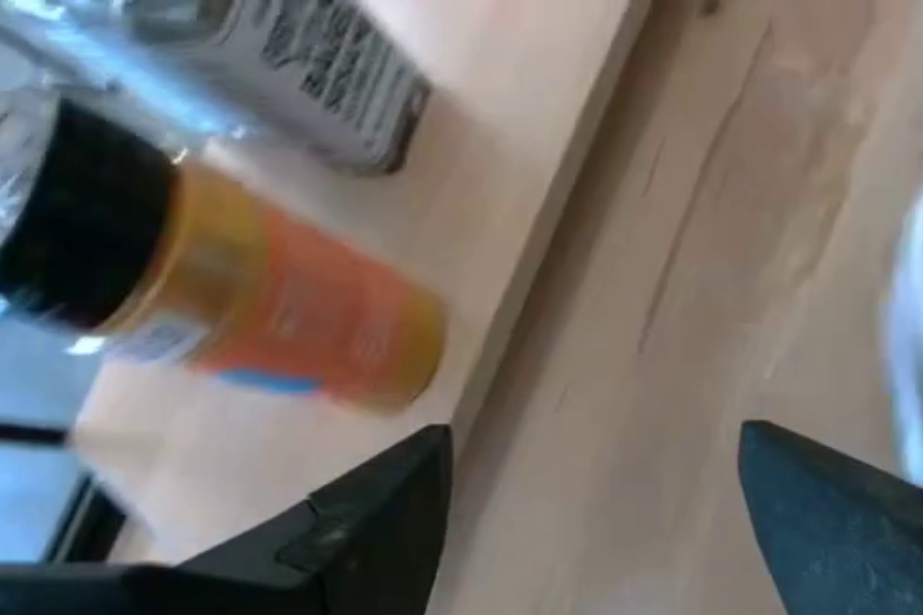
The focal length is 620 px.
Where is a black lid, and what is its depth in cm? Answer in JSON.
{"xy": [65, 267], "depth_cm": 10.5}
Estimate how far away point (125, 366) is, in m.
0.271
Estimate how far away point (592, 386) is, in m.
0.212
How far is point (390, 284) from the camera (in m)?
0.171
